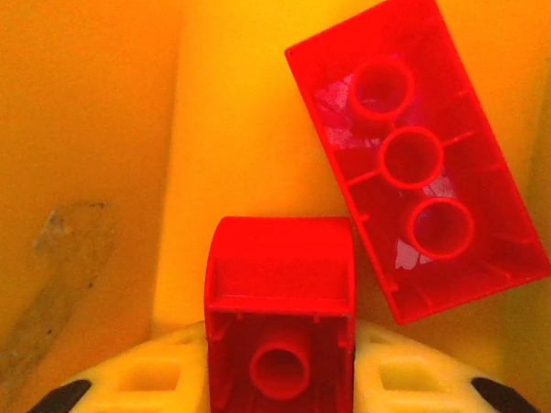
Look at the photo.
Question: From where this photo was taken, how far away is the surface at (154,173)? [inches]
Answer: 4.0

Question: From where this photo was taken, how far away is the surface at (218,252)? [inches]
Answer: 2.8

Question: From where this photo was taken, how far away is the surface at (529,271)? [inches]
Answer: 2.8

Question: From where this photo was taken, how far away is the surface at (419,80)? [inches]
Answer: 2.8

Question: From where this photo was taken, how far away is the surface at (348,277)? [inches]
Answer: 2.6

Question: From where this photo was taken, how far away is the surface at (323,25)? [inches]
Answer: 3.9

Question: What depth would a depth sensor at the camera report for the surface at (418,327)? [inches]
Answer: 4.0

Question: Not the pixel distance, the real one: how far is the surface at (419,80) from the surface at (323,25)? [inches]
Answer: 1.6

